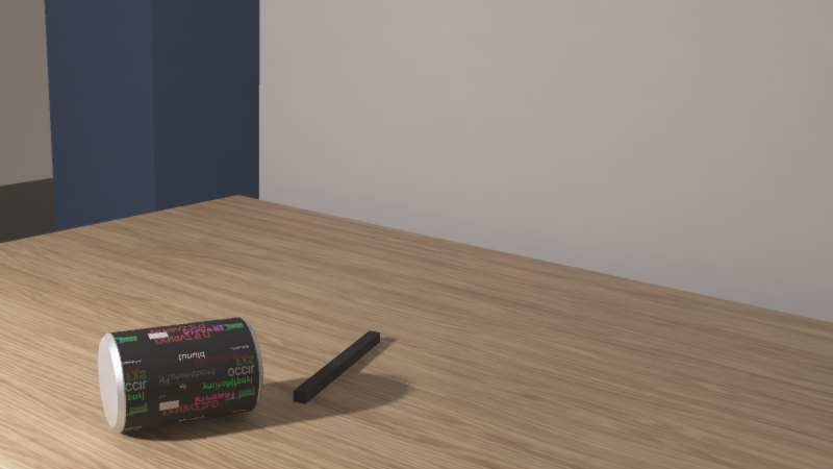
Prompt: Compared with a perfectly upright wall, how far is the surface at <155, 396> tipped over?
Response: 0 degrees

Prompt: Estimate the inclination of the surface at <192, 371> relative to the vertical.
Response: 22 degrees

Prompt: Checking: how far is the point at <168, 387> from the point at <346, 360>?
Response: 7.8 inches

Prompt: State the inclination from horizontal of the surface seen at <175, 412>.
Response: 63 degrees

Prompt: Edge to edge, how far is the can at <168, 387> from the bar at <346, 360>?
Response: 1.4 inches

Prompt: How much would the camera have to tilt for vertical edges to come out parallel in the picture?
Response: 14 degrees

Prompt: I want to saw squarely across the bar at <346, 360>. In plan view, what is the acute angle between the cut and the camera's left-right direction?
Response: 19 degrees

